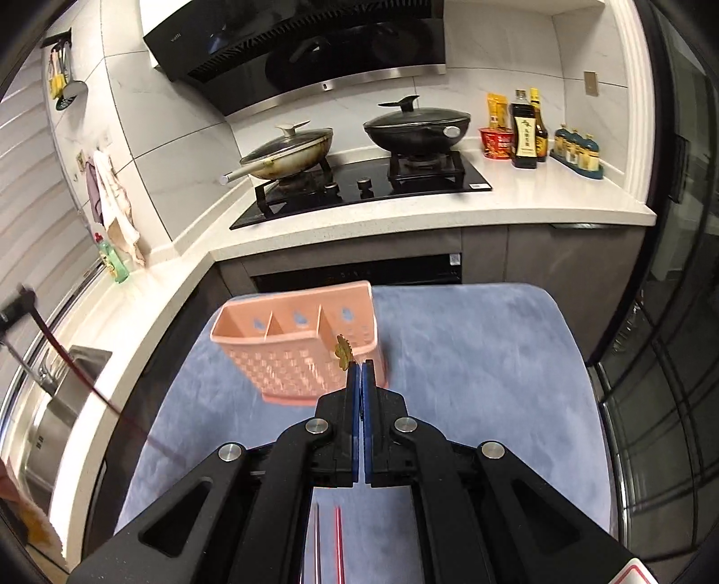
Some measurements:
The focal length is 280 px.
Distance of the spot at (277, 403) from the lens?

37.0cm

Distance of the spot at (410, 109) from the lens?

63.6cm

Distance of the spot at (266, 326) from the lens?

34.4cm

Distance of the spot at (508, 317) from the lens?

40.0cm

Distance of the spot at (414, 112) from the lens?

64.0cm

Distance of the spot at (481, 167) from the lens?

75.9cm

